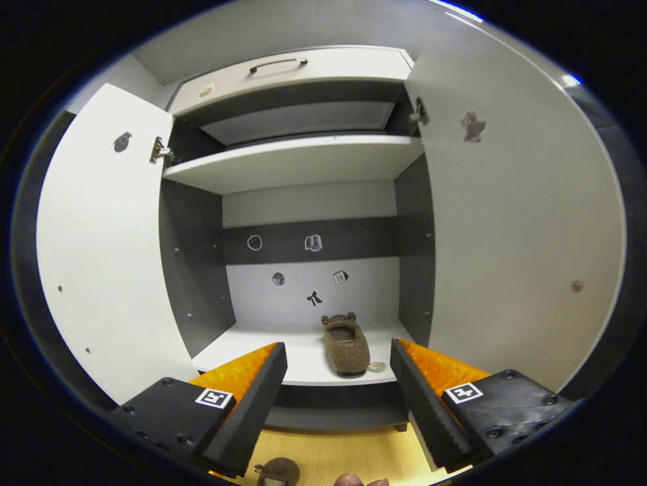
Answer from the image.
Question: By how much does the camera's distance to the spot at pixel x=417, y=248 exceed its distance to the spot at pixel x=443, y=249? Reply in plain English.
Answer: It's 13.7 cm farther away.

Question: By how much does the camera's distance to the spot at pixel x=363, y=179 exceed its distance to the spot at pixel x=422, y=379? Reply in plain English.
Answer: It's 46.5 cm farther away.

Question: By how much does the camera's distance to the spot at pixel x=292, y=204 exceed its distance to the spot at pixel x=488, y=183? Reply in plain English.
Answer: It's 44.6 cm farther away.

Question: does the camera sit more than 30 cm from the spot at pixel x=211, y=225
Answer: yes

